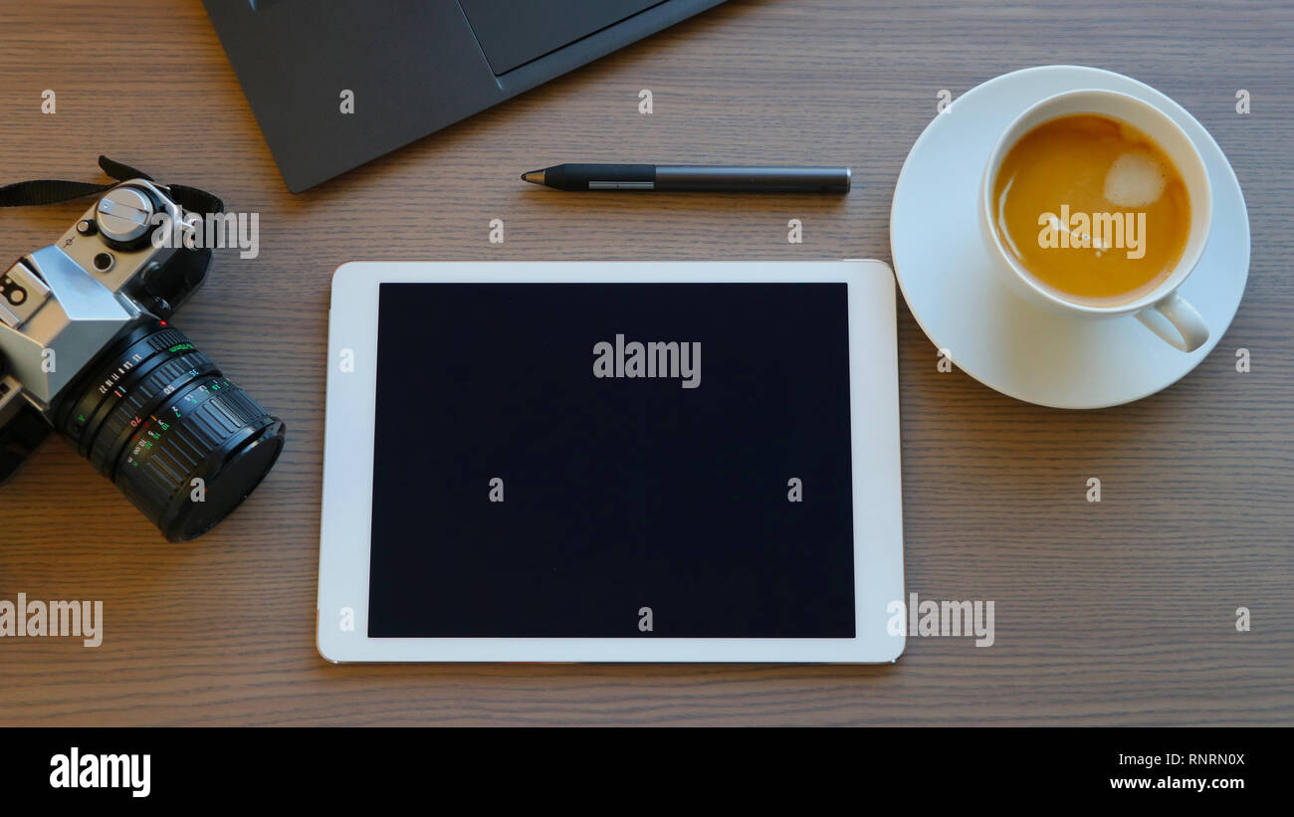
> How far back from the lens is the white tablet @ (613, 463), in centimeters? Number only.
48.9
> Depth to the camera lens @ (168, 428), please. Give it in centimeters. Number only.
44.7
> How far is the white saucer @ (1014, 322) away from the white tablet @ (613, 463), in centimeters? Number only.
17.6
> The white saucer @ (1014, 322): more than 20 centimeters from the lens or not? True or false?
True
